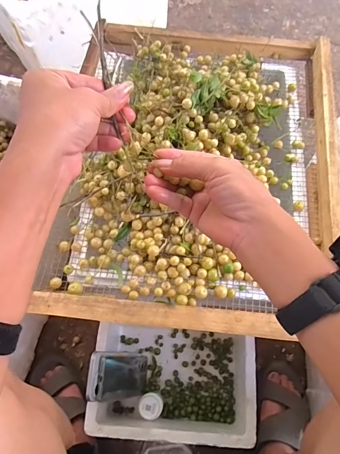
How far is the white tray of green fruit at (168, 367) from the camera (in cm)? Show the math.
Edge pixels: (87, 403), (256, 403)
Physical size ≈ 33.8 cm
Size in the image = 256 - 87 = 169 px
Focal length ≈ 320 px
Distance from the camera = focal length × physical size / size in the image = 320 × 33.8 / 169 = 64.0 cm
